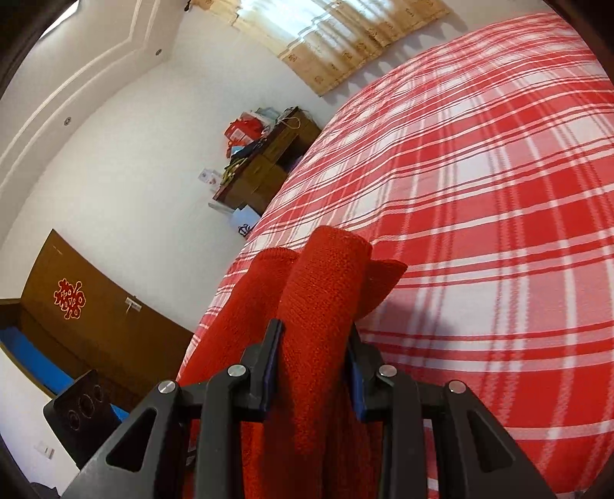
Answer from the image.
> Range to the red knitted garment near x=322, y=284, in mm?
106 mm
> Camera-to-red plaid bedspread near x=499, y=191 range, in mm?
138 mm
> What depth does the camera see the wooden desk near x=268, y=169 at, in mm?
1754 mm
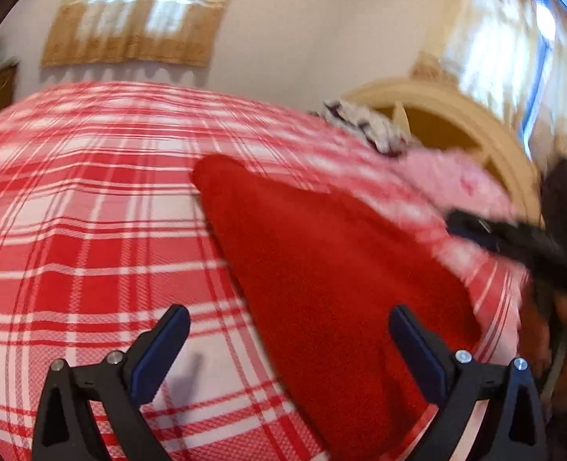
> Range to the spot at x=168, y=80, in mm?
1443 mm
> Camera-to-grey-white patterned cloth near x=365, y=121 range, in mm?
1013 mm
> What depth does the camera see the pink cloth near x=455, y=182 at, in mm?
620 mm
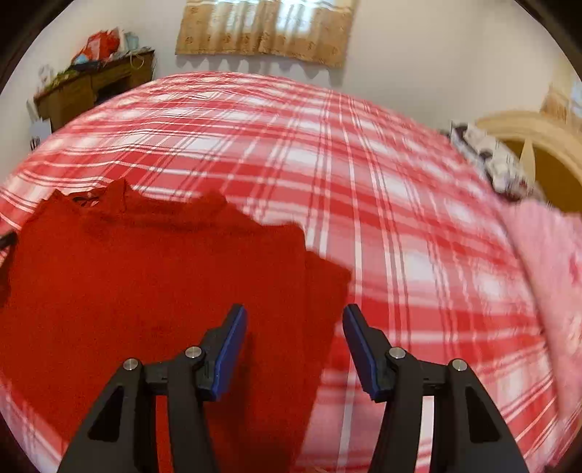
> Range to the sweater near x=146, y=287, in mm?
146 mm
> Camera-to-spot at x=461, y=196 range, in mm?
381 mm
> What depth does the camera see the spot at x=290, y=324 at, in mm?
151 mm
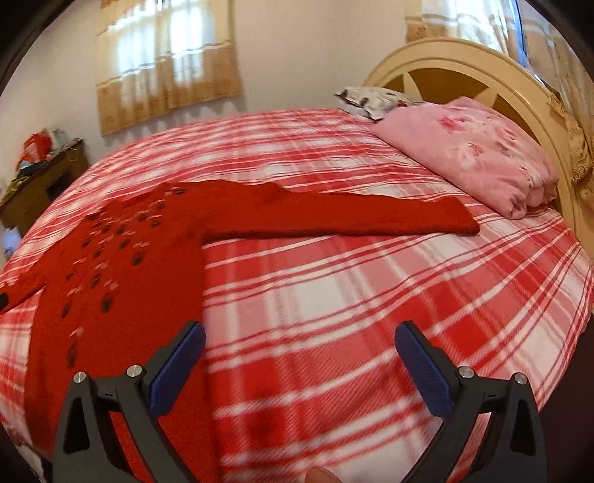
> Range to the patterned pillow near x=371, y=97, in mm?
812 mm
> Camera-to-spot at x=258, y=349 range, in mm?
166 mm
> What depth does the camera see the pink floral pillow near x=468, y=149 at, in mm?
357 mm
